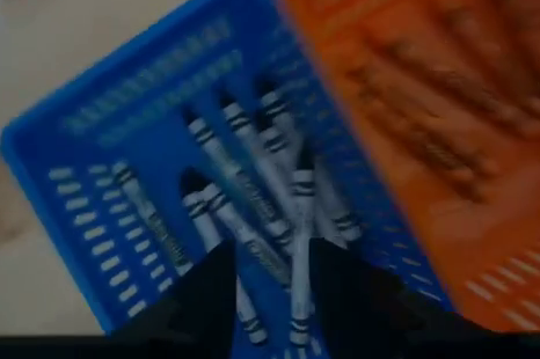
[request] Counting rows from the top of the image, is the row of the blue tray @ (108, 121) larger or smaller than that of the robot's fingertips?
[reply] Smaller.
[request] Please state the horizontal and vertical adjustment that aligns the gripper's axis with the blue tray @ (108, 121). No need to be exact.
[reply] Left by 7 centimeters; up by 3 centimeters.
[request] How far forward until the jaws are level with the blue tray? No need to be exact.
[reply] Roughly 6 centimeters.
